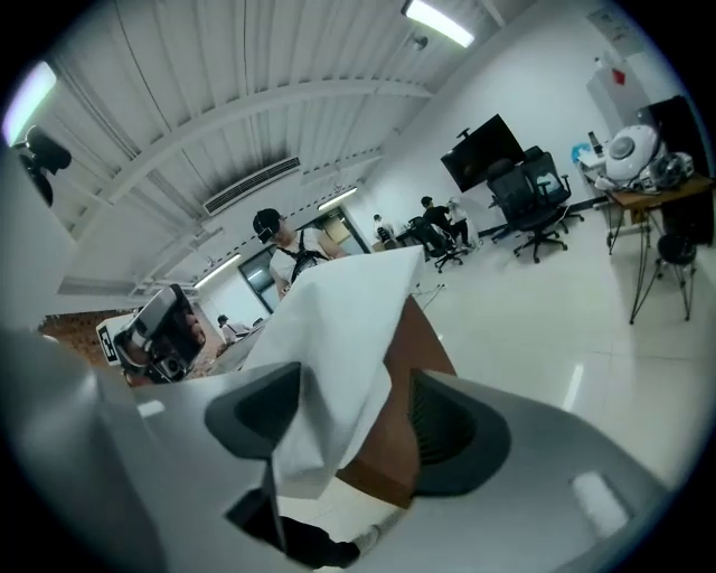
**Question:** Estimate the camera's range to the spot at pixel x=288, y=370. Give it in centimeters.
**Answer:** 7.1 centimeters

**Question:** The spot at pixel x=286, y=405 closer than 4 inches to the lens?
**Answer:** yes

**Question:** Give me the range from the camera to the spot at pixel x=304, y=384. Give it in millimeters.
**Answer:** 83 millimeters

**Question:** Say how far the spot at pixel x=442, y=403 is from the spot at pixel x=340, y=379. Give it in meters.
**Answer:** 0.049 meters

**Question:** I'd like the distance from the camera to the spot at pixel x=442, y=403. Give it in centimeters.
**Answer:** 5.4 centimeters

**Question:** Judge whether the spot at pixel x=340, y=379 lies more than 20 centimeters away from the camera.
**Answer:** no

